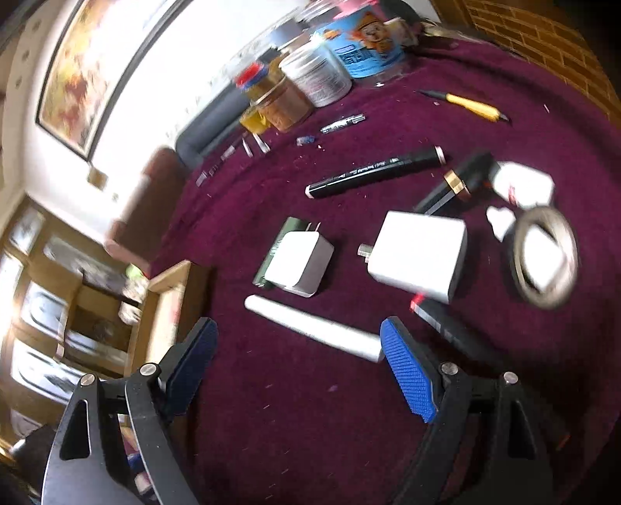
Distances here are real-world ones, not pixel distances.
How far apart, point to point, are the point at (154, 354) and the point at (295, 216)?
Around 34.8 cm.
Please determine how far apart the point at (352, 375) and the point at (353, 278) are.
Around 7.3 cm.
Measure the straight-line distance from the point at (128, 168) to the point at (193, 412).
Around 234.1 cm.
